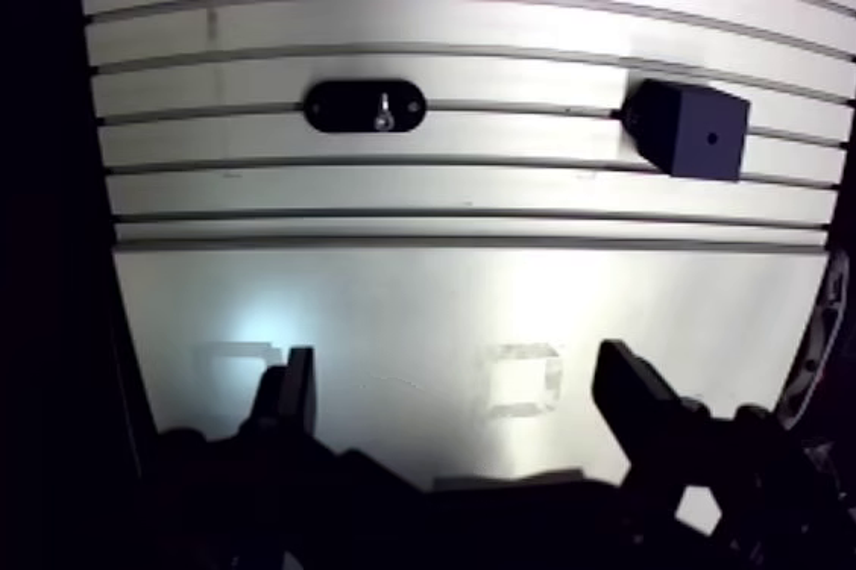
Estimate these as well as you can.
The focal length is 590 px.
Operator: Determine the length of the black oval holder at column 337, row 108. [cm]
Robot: That's around 10.7 cm.
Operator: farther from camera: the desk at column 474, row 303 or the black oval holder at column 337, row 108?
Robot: The desk, by depth.
